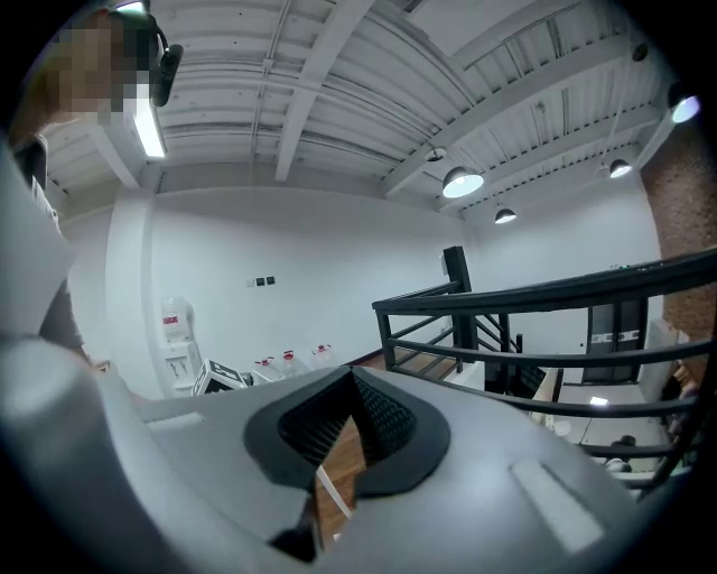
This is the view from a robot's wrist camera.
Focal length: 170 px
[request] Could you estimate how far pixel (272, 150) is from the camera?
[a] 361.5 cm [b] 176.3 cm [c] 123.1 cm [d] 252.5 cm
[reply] b
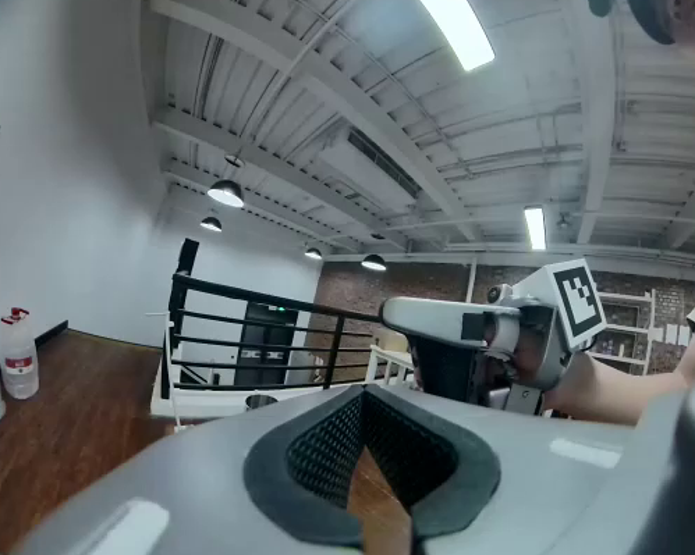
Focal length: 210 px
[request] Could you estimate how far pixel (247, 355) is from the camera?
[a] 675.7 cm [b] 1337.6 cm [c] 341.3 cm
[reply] a
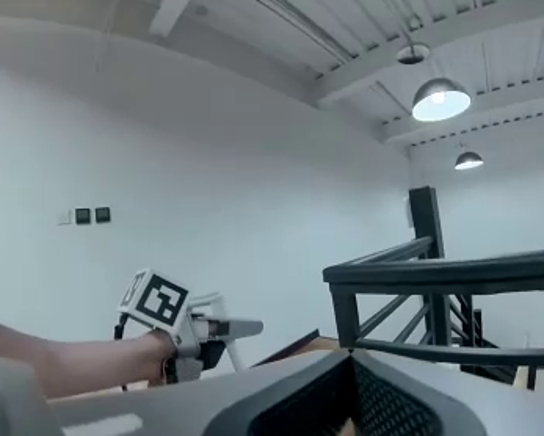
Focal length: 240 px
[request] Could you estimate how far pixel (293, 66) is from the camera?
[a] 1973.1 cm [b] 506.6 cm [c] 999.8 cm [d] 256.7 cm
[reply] d
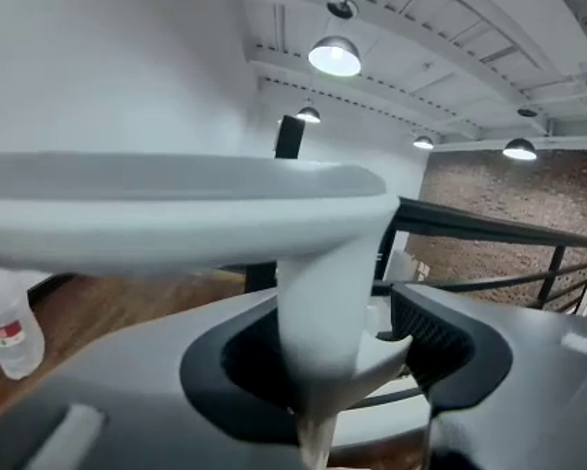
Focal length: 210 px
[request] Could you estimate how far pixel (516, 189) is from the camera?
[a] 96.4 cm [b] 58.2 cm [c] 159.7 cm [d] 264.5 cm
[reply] d
